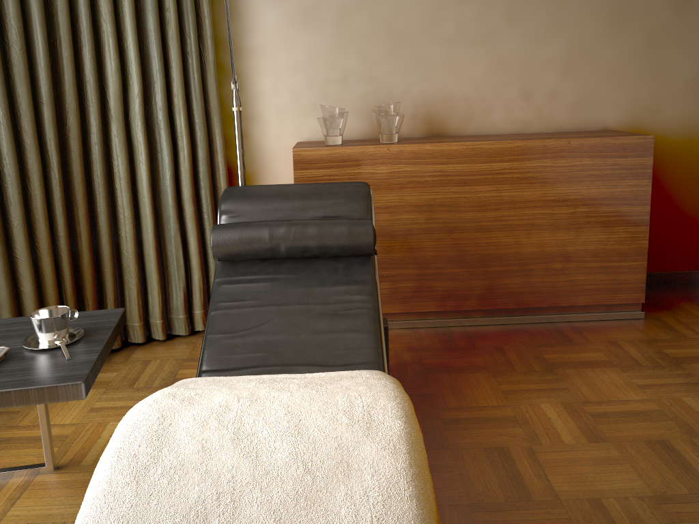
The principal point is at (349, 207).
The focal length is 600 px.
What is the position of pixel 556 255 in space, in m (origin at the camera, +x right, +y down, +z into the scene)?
(0.99, 0.23, 2.88)

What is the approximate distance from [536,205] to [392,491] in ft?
6.66

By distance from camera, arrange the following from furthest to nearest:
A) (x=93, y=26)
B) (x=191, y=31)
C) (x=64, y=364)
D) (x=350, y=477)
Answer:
(x=191, y=31) → (x=93, y=26) → (x=64, y=364) → (x=350, y=477)

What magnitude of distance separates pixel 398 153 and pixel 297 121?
26.5 inches

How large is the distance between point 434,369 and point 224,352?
3.29ft

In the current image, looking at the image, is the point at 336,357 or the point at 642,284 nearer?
the point at 336,357

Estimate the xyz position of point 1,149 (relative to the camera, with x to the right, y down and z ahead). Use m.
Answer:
(-1.31, -0.22, 2.27)

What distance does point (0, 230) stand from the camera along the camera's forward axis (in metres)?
2.27

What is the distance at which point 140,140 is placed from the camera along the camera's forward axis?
8.81 feet

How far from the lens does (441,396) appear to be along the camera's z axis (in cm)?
228

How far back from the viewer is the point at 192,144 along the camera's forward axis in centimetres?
290

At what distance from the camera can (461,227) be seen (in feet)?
9.33

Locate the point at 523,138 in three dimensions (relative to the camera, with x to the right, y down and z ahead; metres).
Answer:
(0.82, -0.33, 2.84)

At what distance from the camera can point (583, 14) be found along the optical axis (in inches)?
122

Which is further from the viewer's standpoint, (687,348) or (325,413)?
(687,348)

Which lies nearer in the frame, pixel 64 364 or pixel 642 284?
pixel 64 364

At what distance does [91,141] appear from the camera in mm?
2575

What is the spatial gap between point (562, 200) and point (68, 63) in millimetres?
2239

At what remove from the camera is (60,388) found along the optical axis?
53.3 inches

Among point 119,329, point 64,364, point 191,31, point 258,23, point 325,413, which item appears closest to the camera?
point 325,413

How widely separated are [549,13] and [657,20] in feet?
1.85

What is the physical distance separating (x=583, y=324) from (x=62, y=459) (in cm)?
229

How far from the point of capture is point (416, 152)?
9.10ft
